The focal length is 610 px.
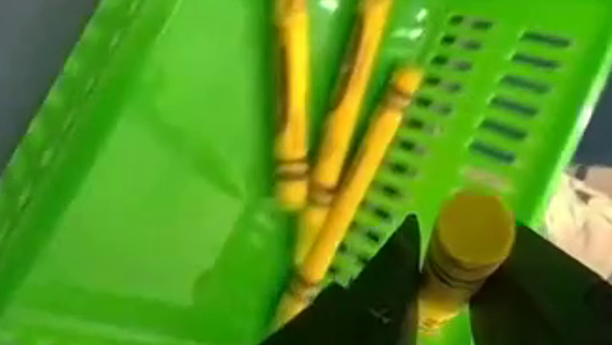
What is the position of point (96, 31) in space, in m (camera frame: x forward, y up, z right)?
(0.110, 0.025, -0.037)

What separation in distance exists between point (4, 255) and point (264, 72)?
0.087 metres

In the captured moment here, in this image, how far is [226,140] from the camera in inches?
6.16

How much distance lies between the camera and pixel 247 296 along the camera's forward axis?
6.88 inches

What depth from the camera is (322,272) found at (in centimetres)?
17.6

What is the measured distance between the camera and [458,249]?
8.1 cm

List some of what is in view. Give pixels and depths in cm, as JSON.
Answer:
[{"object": "green slotted plastic tray", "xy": [140, 132], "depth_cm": 14.4}, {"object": "yellow wax crayon", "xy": [464, 251], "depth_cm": 8.1}]

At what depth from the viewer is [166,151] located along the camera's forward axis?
0.488ft

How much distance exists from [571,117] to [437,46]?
0.149 ft

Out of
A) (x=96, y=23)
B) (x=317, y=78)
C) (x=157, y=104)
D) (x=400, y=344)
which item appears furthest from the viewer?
(x=317, y=78)

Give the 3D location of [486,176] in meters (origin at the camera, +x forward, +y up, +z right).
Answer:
(0.161, -0.001, 0.049)

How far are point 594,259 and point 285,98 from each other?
1.710 metres

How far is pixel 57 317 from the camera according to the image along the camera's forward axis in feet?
0.484

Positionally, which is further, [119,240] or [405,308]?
[119,240]

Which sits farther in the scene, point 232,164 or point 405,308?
point 232,164

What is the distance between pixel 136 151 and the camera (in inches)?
5.70

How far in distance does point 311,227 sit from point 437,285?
84 mm

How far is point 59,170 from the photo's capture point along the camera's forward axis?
8.0 cm
